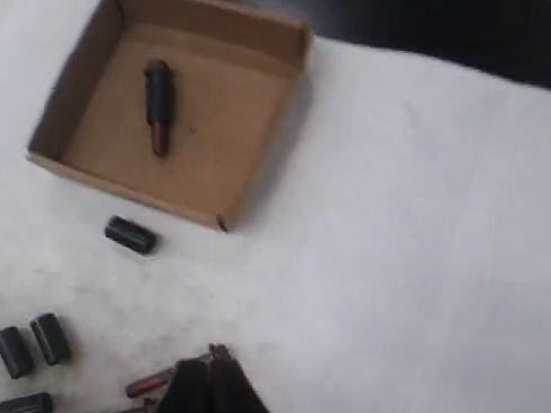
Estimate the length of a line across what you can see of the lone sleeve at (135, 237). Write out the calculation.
Real span ≈ 3.8 cm
Endpoints: (108, 224), (154, 247)
Span in pixels = √((154 - 108)² + (247 - 224)²) = 51 px
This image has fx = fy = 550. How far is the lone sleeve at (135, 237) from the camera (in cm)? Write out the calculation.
Distance from the camera = focal length · real span / span in pixels = 550 · 3.8 / 51 = 41.0 cm
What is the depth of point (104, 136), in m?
0.437
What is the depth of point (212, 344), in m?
0.388
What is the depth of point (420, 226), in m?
0.383
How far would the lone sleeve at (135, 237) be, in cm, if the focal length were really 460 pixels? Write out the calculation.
Distance from the camera = focal length · real span / span in pixels = 460 · 3.8 / 51 = 34.3 cm
